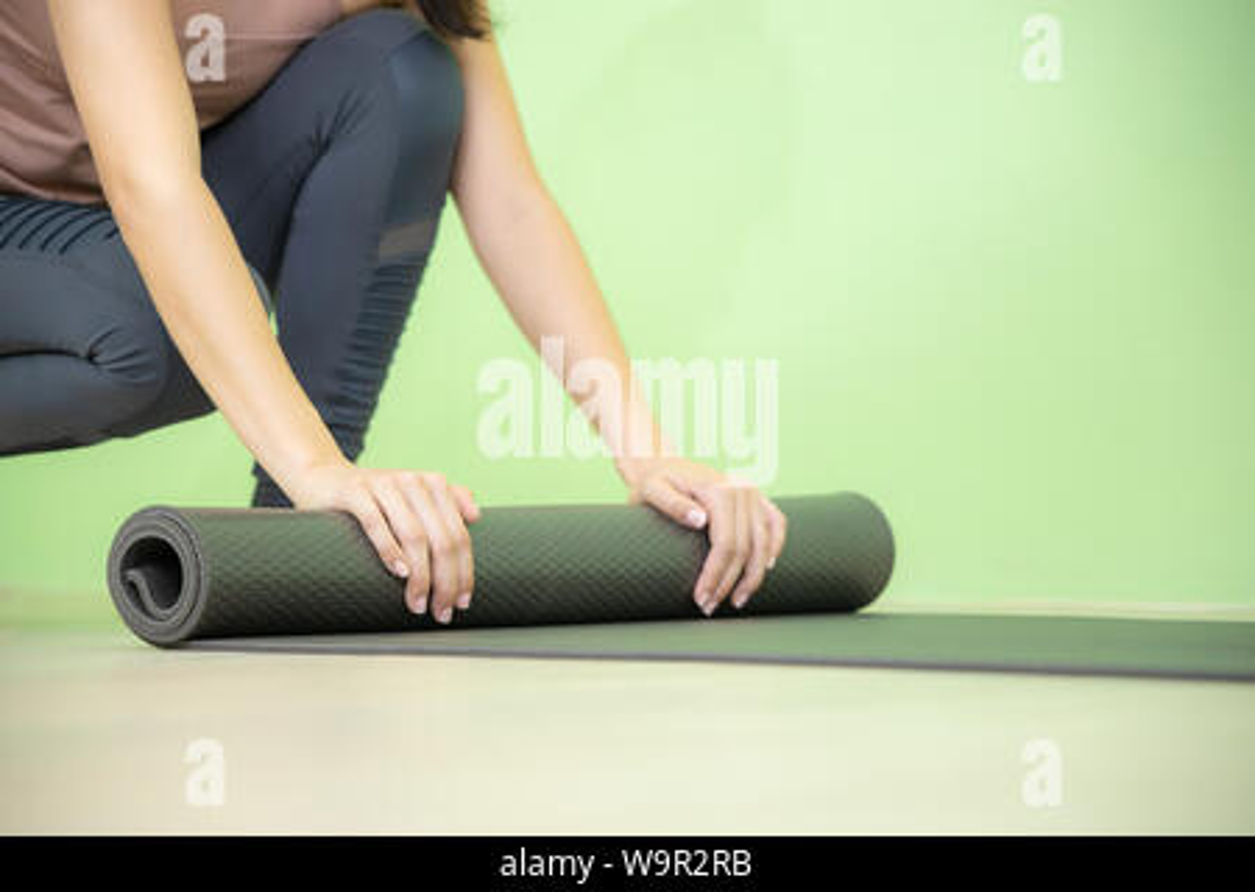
the rolled yoga mat at pixel column 506, row 572 long side:
60 cm.
the rolled yoga mat at pixel column 506, row 572 z distance from camera:
205 cm.
